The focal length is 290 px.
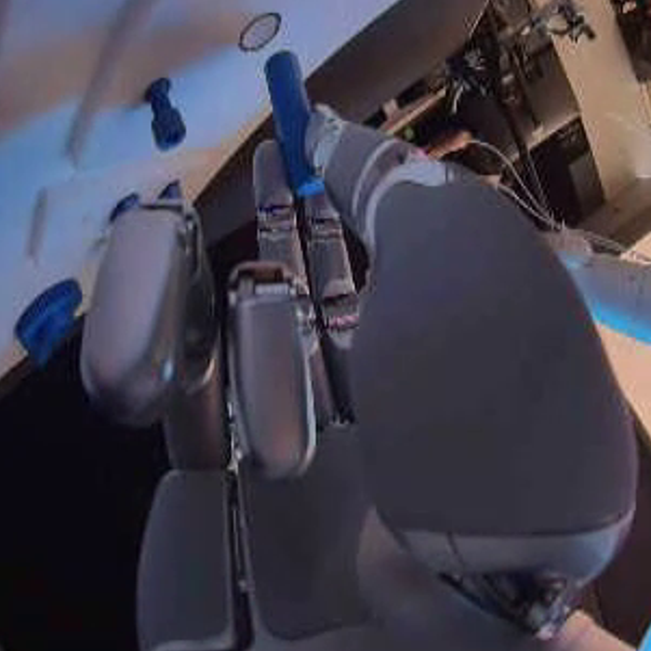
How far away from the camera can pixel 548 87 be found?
856mm

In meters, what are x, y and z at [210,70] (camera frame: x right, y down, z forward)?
(-0.057, -0.088, 0.107)

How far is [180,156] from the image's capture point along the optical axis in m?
0.165

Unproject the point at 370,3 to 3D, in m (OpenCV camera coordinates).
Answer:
(0.022, -0.164, 0.137)

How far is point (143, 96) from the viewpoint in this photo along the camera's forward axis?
3.58 inches

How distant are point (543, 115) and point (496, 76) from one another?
0.895 metres

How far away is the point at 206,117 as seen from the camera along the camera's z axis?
0.474ft

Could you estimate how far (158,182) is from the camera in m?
0.170

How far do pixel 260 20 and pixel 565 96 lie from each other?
152.5 centimetres

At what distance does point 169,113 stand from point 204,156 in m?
0.109

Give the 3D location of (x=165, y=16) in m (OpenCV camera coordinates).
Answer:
(-0.057, -0.073, 0.065)

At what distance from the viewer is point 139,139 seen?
0.115 meters

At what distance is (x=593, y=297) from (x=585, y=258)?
0.171 ft

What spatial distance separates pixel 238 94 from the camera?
0.145m

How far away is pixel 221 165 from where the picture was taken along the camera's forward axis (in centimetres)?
24.1

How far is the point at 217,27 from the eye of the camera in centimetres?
8.5
